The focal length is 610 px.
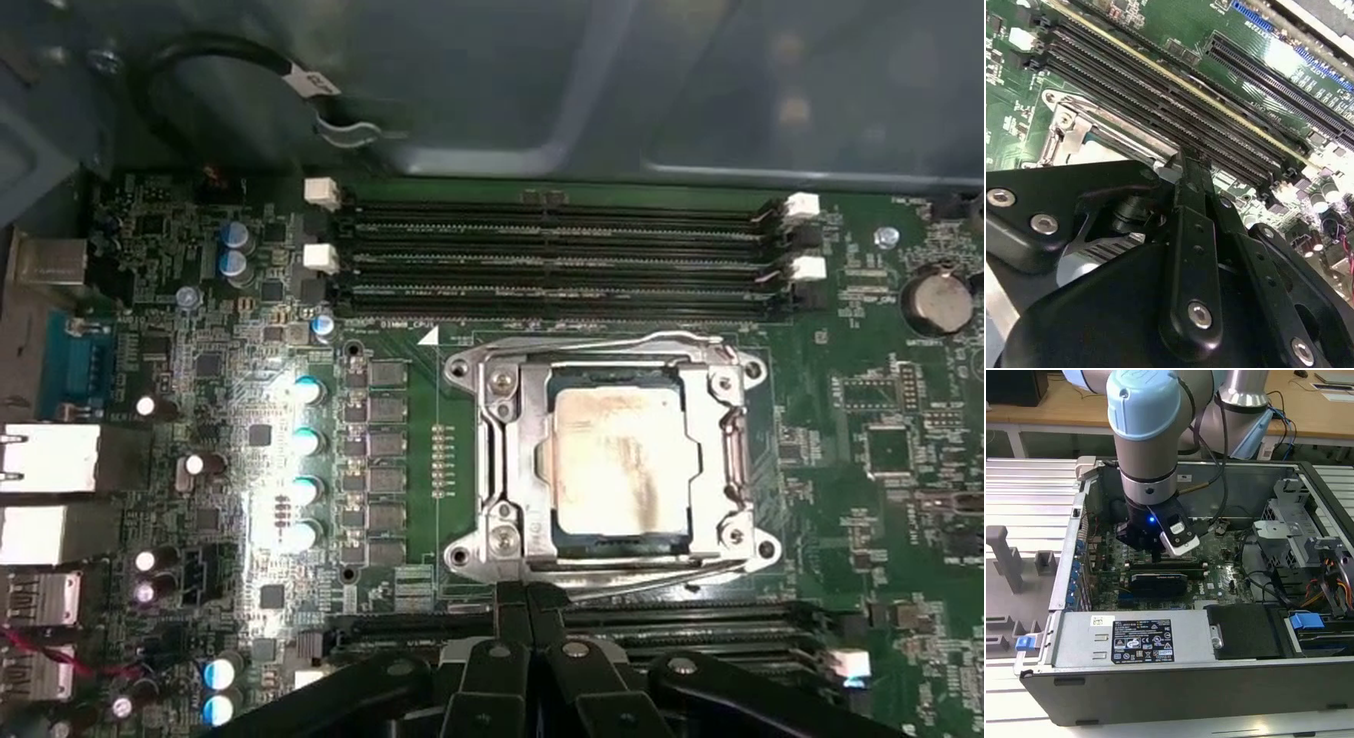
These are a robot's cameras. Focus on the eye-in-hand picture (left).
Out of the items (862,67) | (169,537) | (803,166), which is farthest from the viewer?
(803,166)

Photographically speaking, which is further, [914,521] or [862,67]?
[914,521]

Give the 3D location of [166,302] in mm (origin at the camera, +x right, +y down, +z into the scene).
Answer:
(-98, -22, 183)

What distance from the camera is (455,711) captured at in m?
0.089

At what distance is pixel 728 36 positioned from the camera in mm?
136

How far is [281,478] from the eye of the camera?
17.8 centimetres

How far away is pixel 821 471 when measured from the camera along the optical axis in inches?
7.58

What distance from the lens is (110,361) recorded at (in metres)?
0.178

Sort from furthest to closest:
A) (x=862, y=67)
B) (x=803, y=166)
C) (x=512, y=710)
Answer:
1. (x=803, y=166)
2. (x=862, y=67)
3. (x=512, y=710)

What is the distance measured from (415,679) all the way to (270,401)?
104 millimetres

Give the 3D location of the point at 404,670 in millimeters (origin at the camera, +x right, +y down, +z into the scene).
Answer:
(-14, 51, 105)

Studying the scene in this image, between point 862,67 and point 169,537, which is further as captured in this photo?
point 169,537

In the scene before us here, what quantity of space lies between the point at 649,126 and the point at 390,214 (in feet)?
0.266

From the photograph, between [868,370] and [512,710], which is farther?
[868,370]

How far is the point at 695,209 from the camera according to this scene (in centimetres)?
20.1

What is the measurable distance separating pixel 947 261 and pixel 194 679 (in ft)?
0.893

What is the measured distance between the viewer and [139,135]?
16.7 cm

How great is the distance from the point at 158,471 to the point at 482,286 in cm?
11.0

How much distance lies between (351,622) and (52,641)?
2.92 inches

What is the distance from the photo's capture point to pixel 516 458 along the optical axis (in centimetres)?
17.9

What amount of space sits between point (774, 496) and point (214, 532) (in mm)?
169

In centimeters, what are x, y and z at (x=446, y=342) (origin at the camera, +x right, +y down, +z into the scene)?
(-1.3, -1.0, 18.8)

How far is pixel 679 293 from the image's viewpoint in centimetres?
19.6
